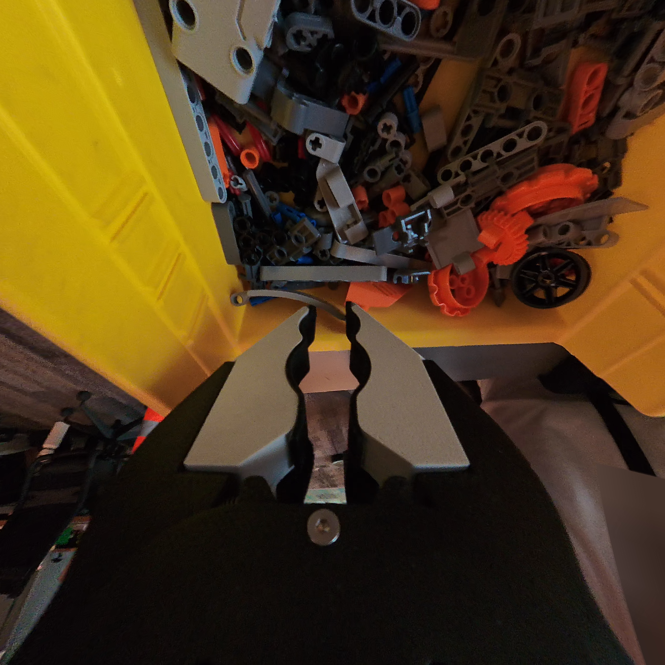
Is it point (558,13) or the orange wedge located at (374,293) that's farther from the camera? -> The orange wedge located at (374,293).
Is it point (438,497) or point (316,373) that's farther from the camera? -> Point (316,373).
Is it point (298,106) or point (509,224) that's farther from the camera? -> Point (509,224).
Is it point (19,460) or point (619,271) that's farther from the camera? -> Point (19,460).
